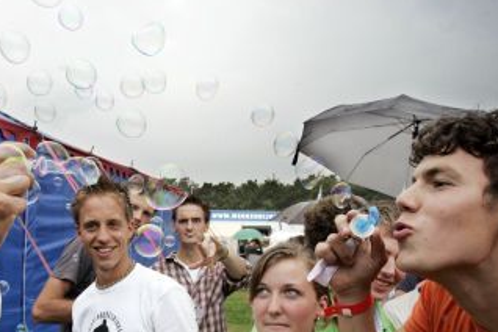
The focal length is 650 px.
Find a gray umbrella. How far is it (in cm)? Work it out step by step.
Pixel: (370, 140)
Endpoints: (298, 152), (464, 111)
Span in pixels = sqrt((464 - 298)**2 + (152 - 111)**2) = 171 px
True span ~ 70.2 cm
Depth = focal length * true span / span in pixels = 650 * 70.2 / 171 = 266.8 cm
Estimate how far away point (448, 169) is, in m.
1.092
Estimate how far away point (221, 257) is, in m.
2.166
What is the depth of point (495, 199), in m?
1.067
